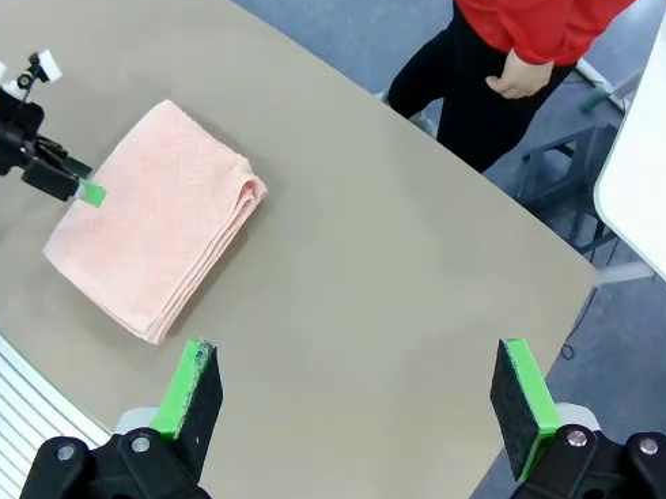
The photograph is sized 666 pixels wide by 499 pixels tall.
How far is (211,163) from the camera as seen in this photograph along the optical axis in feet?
1.90

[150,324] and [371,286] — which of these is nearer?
[150,324]

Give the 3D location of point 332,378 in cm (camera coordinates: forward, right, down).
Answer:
(63.2, -0.1, 17.0)

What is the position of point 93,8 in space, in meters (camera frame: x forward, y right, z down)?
(0.662, -0.391, -0.386)

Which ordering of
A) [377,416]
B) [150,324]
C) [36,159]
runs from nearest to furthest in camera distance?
[36,159] → [150,324] → [377,416]

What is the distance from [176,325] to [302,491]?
0.28 metres

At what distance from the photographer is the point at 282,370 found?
2.053 feet

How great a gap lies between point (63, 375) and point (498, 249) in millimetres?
640

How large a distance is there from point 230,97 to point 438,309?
1.375 feet

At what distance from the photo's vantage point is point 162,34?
0.67 meters

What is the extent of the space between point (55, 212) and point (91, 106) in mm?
165

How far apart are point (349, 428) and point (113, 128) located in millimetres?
531

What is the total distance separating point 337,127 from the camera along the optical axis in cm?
68.3

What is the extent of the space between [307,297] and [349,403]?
15.2cm

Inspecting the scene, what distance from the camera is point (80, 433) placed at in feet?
2.31

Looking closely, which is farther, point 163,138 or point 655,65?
point 655,65

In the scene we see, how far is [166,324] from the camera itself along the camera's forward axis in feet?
1.87

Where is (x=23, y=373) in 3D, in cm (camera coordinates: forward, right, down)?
(70.4, -52.6, 21.6)

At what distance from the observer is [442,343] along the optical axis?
0.66 meters

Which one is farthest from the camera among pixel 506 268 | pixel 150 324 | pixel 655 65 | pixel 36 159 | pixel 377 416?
pixel 655 65

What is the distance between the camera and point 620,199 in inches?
29.12

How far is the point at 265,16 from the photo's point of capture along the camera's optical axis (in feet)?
5.42

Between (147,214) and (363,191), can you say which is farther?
(363,191)
